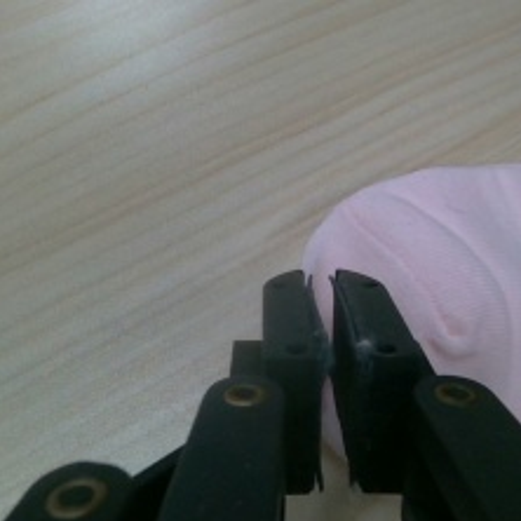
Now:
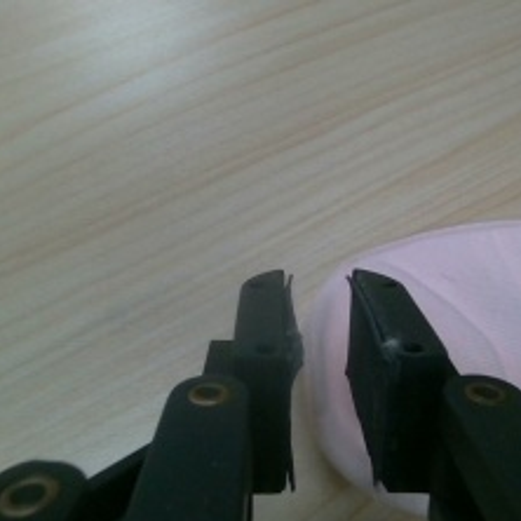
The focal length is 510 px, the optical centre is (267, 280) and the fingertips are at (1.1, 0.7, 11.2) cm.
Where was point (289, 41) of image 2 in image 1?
[292, 17]
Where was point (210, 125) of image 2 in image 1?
[207, 111]
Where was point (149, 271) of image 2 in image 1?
[144, 274]
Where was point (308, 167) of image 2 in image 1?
[316, 156]
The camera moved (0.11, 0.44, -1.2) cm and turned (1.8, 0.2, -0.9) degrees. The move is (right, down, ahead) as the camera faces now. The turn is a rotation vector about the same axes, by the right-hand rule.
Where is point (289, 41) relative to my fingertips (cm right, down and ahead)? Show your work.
Match in image 1: (292, 17)
Lens distortion: small
Corrected for the turn = (292, 17) rotated by (-1.8, -0.2, 0.9) degrees = (294, 37)
Parallax in x = 294 − 289 = 5 px, too small to triangulate
Depth by eye ≈ 18.1 cm
Right of the camera = (x − centre x) × depth / focal length = (289 − 267) × 18.1 / 510 = 0.8 cm
Down from the camera = (y − centre y) × depth / focal length = (41 − 280) × 18.1 / 510 = -8.5 cm
From the fingertips = (right, down, depth) − fingertips = (0.8, -8.5, 18.1) − (1.1, 0.7, 11.2) = (-0.3, -9.2, 6.9) cm
If I closed now, would that point be between the fingertips? no
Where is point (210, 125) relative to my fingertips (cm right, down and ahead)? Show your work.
Match in image 1: (207, 111)
Lens distortion: small
Corrected for the turn = (207, 111) rotated by (-1.8, -0.2, 0.9) degrees = (208, 128)
Parallax in y = 128 − 125 = 3 px, too small to triangulate
Depth by eye ≈ 16.3 cm
Right of the camera = (x − centre x) × depth / focal length = (210 − 267) × 16.3 / 510 = -1.8 cm
Down from the camera = (y − centre y) × depth / focal length = (125 − 280) × 16.3 / 510 = -5.0 cm
From the fingertips = (right, down, depth) − fingertips = (-1.8, -5.0, 16.3) − (1.1, 0.7, 11.2) = (-2.9, -5.7, 5.1) cm
If I closed now, would that point be between the fingertips? no
